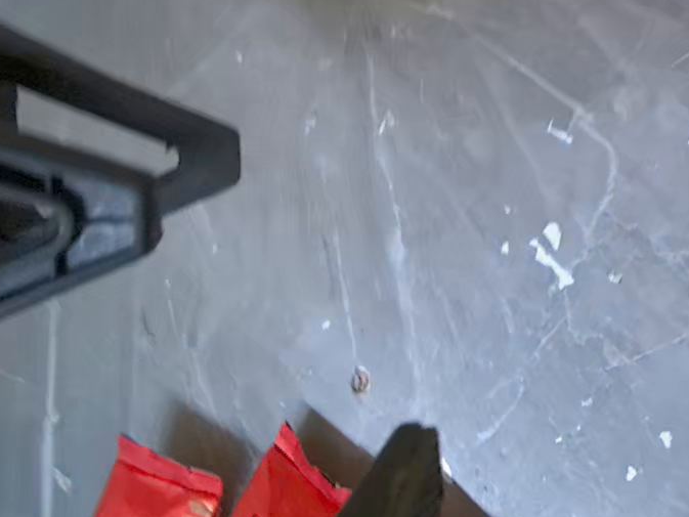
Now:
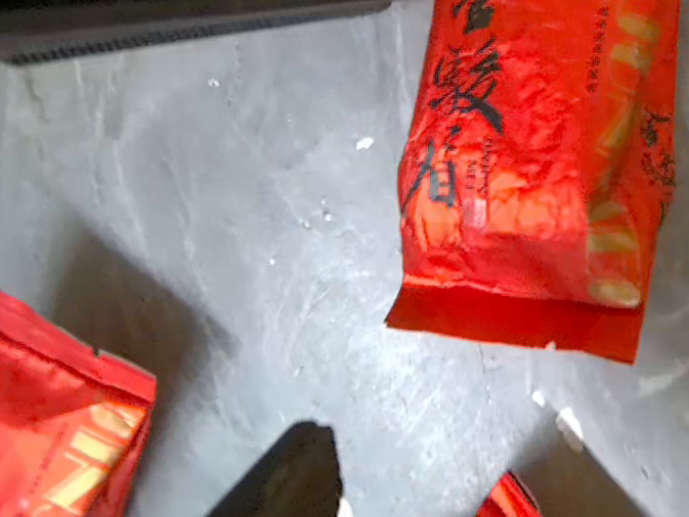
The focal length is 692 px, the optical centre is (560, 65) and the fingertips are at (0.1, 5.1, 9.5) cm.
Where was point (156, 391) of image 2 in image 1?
[222, 488]
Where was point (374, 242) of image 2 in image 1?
[333, 382]
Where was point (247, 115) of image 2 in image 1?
[263, 320]
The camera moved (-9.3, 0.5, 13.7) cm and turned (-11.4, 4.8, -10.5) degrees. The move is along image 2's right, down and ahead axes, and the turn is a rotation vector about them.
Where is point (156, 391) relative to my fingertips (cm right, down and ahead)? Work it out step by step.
Same point in image 1: (222, 488)
Lens distortion: small, but non-square pixels can throw off triangulation
Depth by eye ~ 15.7 cm
Right of the camera ~ -9.2 cm
Down from the camera ~ 6.9 cm
From the fingertips = (right, down, depth) - fingertips = (-9.2, 6.9, 15.7) - (0.1, 5.1, 9.5) = (-9.3, 1.8, 6.2) cm
Between the fingers? no
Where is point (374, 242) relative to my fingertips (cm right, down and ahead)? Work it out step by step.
Same point in image 1: (333, 382)
Lens distortion: small
With the camera's turn undone = (333, 382) rotated by (11.4, -4.8, 10.5) degrees = (243, 187)
Disparity in x = 243 - 374 = -131 px
Pixels from centre = 243 - 560 = -317 px
Depth = (focal length * move right - pixels from centre * move ahead) / disparity = (692 * (-9.3) - (-317) * 13.7) / (-131) = (-6435.6 - (-4342.9)) / (-131) = -2092.7 / (-131) = 16.0 cm
Right of the camera ~ -4.3 cm
Down from the camera ~ 3.8 cm
From the fingertips = (right, down, depth) - fingertips = (-4.3, 3.8, 16.0) - (0.1, 5.1, 9.5) = (-4.4, -1.3, 6.5) cm
Between the fingers? no
